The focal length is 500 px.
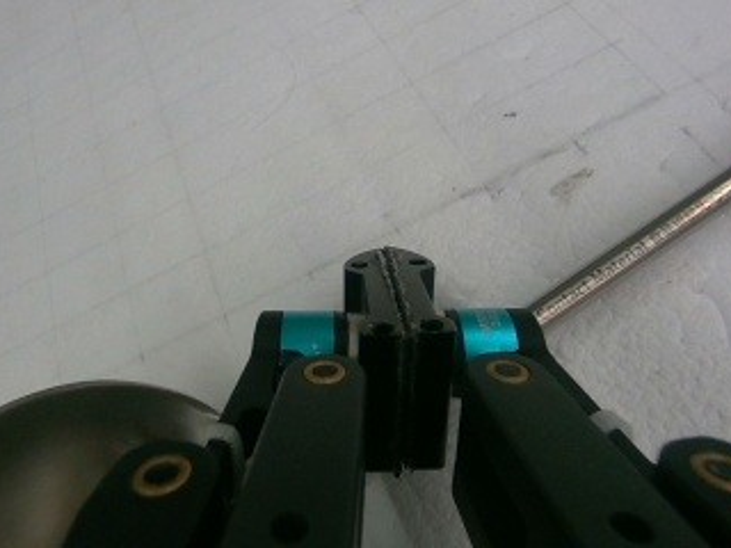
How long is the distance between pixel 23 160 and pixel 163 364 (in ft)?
0.329

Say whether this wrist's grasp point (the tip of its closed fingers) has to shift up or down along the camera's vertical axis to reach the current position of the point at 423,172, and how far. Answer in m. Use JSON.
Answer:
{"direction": "up", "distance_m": 0.032}

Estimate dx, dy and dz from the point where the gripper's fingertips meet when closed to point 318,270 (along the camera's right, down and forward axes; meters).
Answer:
(-0.013, -0.007, 0.010)

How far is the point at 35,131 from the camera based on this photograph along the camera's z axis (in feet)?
0.548

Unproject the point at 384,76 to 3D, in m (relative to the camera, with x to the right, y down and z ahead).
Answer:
(0.005, -0.057, 0.144)

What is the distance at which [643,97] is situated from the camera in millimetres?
124

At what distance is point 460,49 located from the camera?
5.59 inches

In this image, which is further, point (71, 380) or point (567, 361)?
point (71, 380)

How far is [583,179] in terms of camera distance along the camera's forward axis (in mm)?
118

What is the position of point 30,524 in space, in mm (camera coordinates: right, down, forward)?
(-60, 45, 84)

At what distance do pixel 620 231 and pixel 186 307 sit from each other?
10.4 cm

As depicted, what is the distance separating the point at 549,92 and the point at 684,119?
0.101ft

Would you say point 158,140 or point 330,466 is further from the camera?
point 158,140

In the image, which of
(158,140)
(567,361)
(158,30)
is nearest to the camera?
(567,361)

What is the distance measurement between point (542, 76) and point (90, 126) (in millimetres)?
142

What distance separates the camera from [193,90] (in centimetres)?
15.7

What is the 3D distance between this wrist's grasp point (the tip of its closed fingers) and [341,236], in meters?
0.022

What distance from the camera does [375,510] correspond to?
0.098 metres

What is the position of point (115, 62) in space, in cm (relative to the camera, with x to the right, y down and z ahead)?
(-9.0, -7.6, 17.1)

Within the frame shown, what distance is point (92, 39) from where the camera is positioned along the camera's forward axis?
0.591 feet

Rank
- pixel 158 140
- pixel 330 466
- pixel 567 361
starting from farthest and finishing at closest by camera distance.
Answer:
pixel 158 140 → pixel 567 361 → pixel 330 466

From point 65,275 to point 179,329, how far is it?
0.045m

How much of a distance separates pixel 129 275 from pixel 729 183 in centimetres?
14.6

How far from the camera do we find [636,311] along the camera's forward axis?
0.103m

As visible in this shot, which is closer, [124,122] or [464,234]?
[464,234]

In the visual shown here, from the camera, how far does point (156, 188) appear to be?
14.4 centimetres

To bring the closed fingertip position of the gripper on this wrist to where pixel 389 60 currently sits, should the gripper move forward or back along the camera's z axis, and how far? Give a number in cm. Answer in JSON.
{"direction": "forward", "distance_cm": 3.3}
